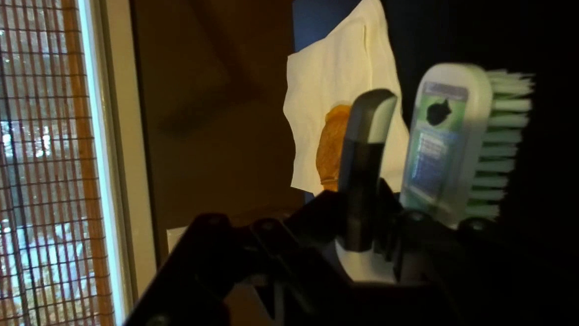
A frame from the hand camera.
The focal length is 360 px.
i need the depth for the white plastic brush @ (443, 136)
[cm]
15.0 cm
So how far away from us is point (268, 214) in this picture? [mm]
1075 mm
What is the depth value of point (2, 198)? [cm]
84.7 cm
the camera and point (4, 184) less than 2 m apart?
yes
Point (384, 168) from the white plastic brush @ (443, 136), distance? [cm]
16.7 cm
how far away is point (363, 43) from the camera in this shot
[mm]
318 mm
